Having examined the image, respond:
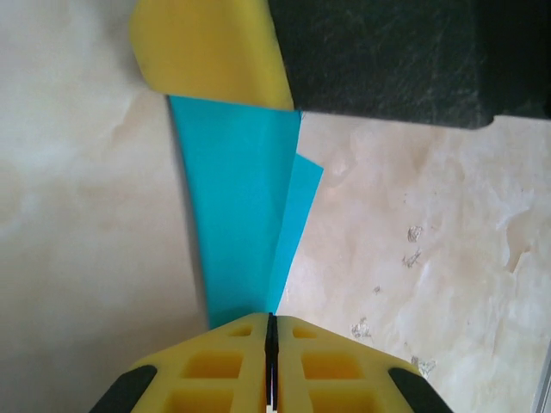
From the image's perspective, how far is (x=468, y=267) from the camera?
0.16 metres

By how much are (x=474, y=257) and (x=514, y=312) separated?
0.05m

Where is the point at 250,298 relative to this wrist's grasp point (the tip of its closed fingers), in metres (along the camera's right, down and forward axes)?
(-0.006, -0.009, 0.000)

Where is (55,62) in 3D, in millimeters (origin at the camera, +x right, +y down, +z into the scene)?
(-46, -32, 72)

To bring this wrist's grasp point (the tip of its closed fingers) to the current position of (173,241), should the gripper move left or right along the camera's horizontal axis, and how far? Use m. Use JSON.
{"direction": "left", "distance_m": 0.025}

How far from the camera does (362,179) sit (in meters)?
0.12

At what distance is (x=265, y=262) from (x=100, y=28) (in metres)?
0.07

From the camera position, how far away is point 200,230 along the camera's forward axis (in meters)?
0.09

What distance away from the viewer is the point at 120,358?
7.7 cm

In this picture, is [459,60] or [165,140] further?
[165,140]

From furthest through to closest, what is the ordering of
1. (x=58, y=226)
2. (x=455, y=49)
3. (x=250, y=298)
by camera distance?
(x=250, y=298) > (x=58, y=226) > (x=455, y=49)

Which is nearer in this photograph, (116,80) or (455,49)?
(455,49)

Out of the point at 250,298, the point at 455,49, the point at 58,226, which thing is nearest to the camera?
the point at 455,49

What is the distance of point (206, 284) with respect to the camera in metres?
0.09

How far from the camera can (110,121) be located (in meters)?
0.08

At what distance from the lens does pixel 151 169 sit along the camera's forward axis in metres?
0.08

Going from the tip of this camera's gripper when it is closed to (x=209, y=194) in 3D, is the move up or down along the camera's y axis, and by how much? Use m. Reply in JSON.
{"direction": "up", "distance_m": 0.038}

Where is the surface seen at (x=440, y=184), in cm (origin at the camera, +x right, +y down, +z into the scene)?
(7.7, -1.1, 15.2)

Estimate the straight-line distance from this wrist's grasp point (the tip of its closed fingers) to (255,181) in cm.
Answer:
4.2

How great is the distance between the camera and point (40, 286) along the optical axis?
69 mm

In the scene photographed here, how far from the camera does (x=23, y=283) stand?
6.8 centimetres

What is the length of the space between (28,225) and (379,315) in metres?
0.11

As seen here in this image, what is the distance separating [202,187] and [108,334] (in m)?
0.04

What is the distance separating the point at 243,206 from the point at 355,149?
5.2 cm

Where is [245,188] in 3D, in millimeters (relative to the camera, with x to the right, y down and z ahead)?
(-7, -6, 94)

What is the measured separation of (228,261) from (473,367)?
142 millimetres

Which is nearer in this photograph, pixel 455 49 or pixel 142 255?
pixel 455 49
